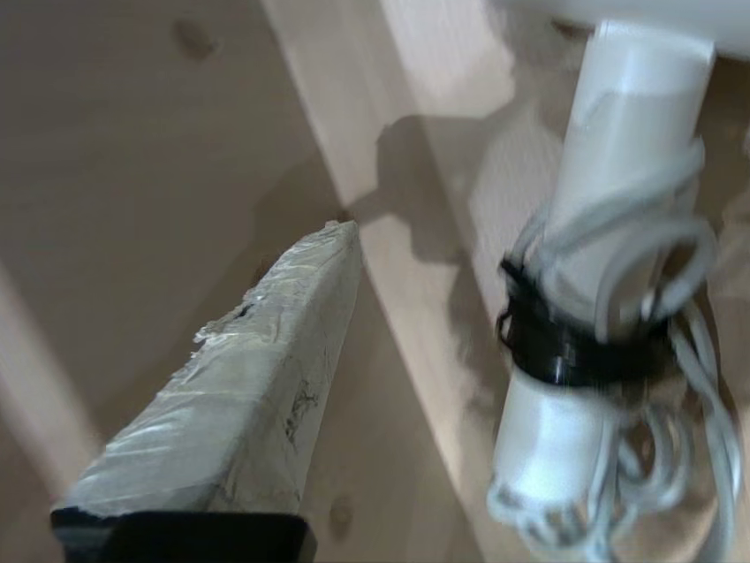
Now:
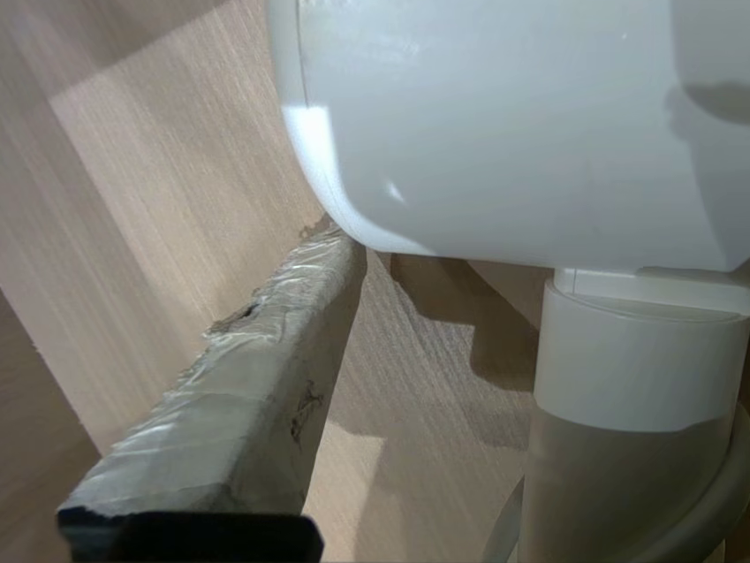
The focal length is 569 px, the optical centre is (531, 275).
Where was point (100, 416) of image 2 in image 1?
[353, 182]
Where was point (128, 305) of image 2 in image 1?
[389, 97]
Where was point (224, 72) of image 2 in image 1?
out of view
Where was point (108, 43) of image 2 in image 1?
out of view
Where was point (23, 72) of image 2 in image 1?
out of view
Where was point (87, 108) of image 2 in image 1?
out of view
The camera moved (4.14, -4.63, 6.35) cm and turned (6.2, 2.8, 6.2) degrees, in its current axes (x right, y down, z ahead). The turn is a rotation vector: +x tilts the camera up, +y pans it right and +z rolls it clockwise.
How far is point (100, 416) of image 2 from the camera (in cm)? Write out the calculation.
Same point in image 1: (353, 182)
Lens distortion: small
Corrected for the turn = (353, 182) rotated by (-6.2, -2.8, -6.2) degrees = (318, 265)
Disparity in x = 318 − 100 = 218 px
Pixels from centre = 318 − 531 = -213 px
Depth = (focal length × move right − pixels from centre × move ahead) / disparity = (569 × 4.14 − (-213) × 6.35) / 218 = (2355.66 − (-1352.55)) / 218 = 3708.21 / 218 = 17.0 cm
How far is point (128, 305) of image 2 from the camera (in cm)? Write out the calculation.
Same point in image 1: (389, 97)
Lens distortion: small
Corrected for the turn = (389, 97) rotated by (-6.2, -2.8, -6.2) degrees = (348, 178)
Disparity in x = 348 − 128 = 220 px
Pixels from centre = 348 − 531 = -183 px
Depth = (focal length × move right − pixels from centre × move ahead) / disparity = (569 × 4.14 − (-183) × 6.35) / 220 = (2355.66 − (-1162.05)) / 220 = 3517.71 / 220 = 16.0 cm
